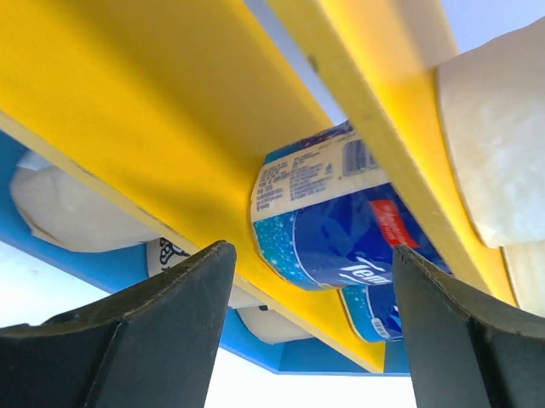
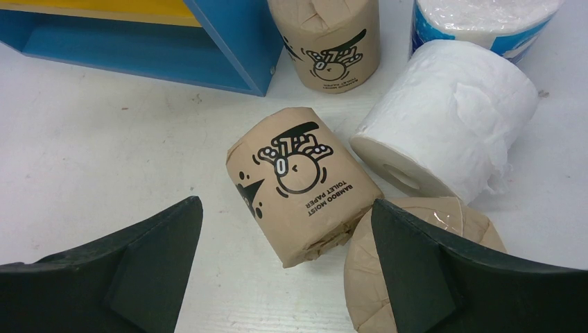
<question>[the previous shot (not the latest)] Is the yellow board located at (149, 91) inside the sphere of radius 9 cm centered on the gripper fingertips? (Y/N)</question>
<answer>N</answer>
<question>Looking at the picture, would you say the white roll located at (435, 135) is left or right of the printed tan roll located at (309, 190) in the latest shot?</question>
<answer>right</answer>
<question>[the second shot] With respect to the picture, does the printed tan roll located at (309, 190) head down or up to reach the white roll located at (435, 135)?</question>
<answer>up</answer>
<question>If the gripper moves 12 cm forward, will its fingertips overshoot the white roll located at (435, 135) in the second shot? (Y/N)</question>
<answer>Y</answer>
